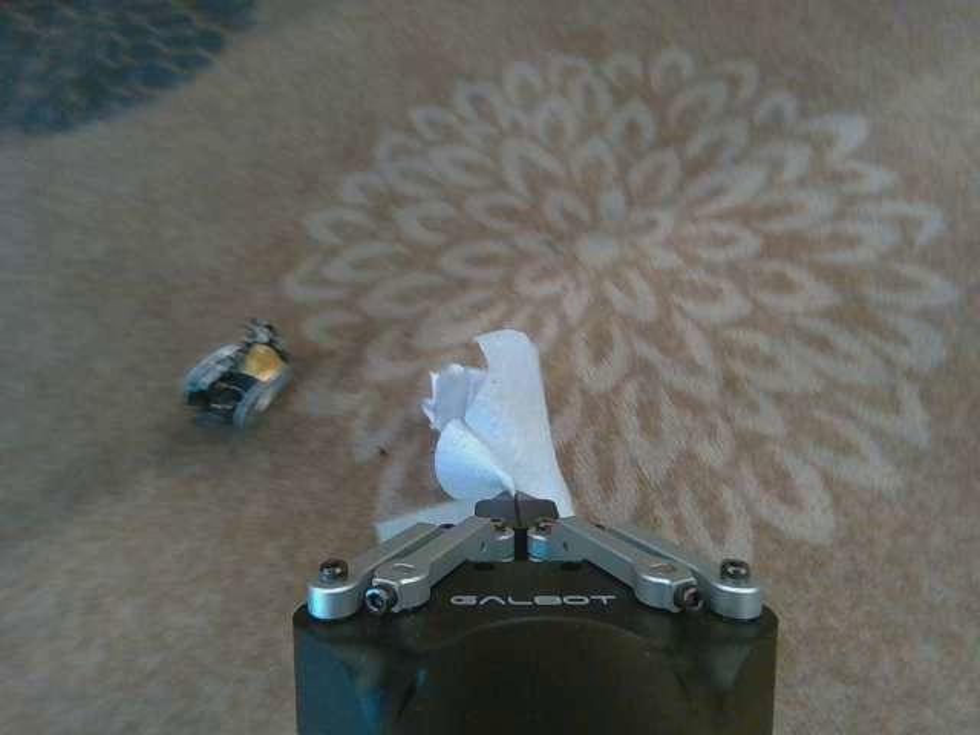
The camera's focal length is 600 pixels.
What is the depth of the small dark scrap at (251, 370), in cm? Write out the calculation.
Actual size ≈ 6.5 cm
Edge pixels: (195, 413), (282, 347)
Apparent size = sqrt((282 - 195)^2 + (413 - 347)^2) = 109 px
Depth = focal length * actual size / apparent size = 600 * 6.5 / 109 = 35.8 cm
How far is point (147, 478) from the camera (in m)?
0.388
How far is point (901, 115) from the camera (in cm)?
44.6
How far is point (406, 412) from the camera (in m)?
0.385
